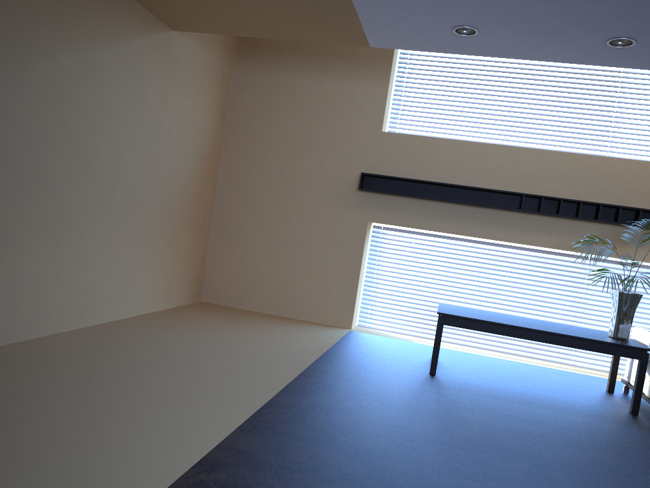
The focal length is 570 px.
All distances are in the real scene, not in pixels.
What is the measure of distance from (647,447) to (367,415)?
2.11 m

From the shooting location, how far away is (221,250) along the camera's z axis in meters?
7.68

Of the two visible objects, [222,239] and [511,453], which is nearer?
[511,453]

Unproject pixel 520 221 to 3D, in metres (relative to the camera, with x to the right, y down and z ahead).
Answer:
(2.35, -0.27, 6.87)

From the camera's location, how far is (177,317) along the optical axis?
6342 mm

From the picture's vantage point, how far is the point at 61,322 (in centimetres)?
491

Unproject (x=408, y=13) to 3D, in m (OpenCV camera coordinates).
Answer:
(0.67, -1.84, 4.62)

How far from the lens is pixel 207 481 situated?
2608 mm

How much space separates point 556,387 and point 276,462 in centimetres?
378

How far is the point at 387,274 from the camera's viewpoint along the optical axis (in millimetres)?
7566

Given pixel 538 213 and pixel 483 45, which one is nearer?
pixel 483 45

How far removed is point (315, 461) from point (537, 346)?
196 inches

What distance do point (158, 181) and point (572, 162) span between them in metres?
4.75

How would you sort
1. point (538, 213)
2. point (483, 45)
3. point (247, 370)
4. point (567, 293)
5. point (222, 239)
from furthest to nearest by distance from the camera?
point (222, 239)
point (567, 293)
point (538, 213)
point (483, 45)
point (247, 370)

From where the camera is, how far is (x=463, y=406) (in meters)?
4.48

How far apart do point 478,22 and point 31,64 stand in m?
3.41

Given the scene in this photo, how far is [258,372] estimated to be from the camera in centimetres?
460

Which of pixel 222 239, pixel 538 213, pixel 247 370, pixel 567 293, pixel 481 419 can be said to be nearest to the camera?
pixel 481 419

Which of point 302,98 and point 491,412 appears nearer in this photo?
point 491,412

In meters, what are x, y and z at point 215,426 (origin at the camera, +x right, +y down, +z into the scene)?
(-0.64, 1.06, 3.30)

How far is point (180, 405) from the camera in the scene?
11.7 feet

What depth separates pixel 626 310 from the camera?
5.38 metres

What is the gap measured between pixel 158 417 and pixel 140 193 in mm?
3123
